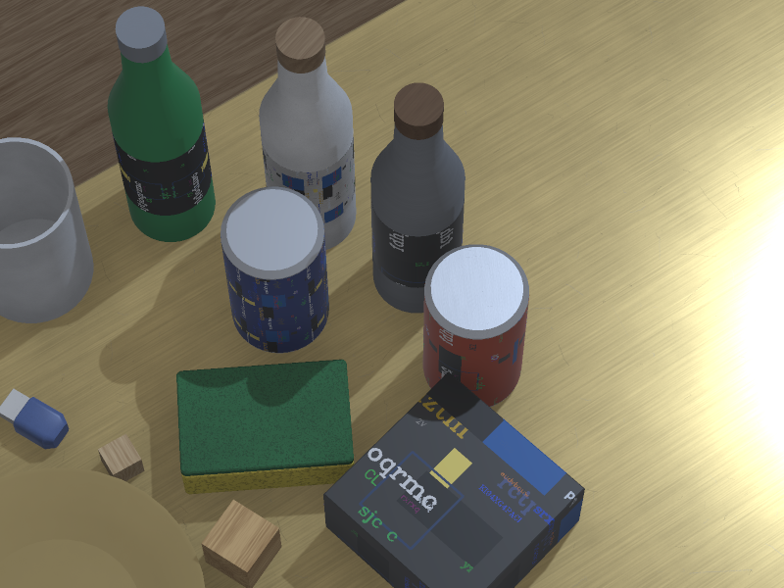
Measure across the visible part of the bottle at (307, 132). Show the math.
True span: about 5.9 cm
Endpoints: (261, 135), (353, 131)
Span in pixels = sqrt((353 - 261)^2 + (135 - 131)^2) = 92 px
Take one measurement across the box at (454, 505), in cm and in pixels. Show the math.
True span: about 12.7 cm
Endpoints: (382, 437), (526, 574)
Span in pixels = sqrt((526 - 382)^2 + (574 - 437)^2) = 199 px
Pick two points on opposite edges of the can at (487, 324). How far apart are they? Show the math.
True span: about 6.5 cm
Endpoints: (424, 318), (525, 329)
Span in pixels = sqrt((525 - 424)^2 + (329 - 318)^2) = 102 px
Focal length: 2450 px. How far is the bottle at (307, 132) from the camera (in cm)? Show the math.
Depth = focal length * true span / span in pixels = 2450 * 5.9 / 92 = 157.1 cm
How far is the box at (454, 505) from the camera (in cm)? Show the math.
Depth = focal length * true span / span in pixels = 2450 * 12.7 / 199 = 156.4 cm
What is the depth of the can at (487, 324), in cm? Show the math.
Depth = focal length * true span / span in pixels = 2450 * 6.5 / 102 = 156.1 cm
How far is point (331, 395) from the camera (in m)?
1.59
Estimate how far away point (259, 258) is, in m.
1.54
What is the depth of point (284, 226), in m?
1.55
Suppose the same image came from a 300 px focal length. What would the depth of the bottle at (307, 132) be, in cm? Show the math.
Depth = focal length * true span / span in pixels = 300 * 5.9 / 92 = 19.2 cm
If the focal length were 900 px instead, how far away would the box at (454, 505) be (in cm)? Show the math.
Depth = focal length * true span / span in pixels = 900 * 12.7 / 199 = 57.4 cm
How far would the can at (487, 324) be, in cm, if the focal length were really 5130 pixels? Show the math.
Depth = focal length * true span / span in pixels = 5130 * 6.5 / 102 = 326.9 cm
